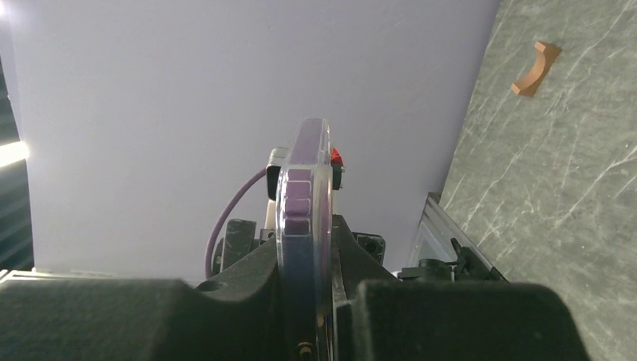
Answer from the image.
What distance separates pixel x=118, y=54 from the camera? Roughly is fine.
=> Around 0.65 m
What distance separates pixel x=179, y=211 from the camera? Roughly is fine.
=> Around 0.78 m
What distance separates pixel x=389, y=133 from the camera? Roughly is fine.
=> Around 0.75 m
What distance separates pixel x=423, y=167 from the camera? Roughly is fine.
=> Around 0.78 m
